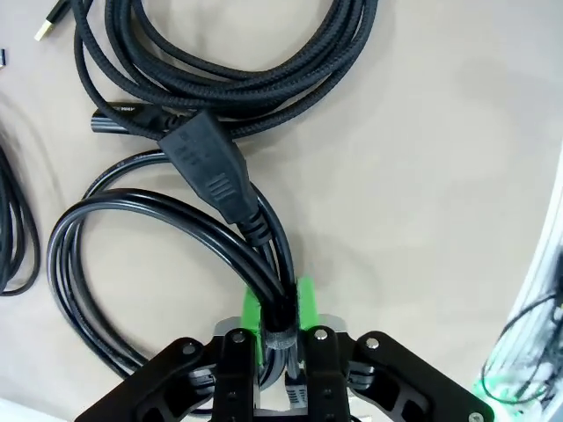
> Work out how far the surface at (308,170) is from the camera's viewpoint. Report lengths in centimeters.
14.7 cm from the camera.
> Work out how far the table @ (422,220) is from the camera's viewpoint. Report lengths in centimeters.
15.5 cm from the camera.
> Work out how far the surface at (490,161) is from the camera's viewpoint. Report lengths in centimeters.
14.4 cm from the camera.
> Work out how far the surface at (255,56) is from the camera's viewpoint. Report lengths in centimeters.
12.8 cm from the camera.
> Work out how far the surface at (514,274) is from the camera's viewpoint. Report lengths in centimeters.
16.9 cm from the camera.
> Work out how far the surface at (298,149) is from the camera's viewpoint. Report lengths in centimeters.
14.3 cm from the camera.
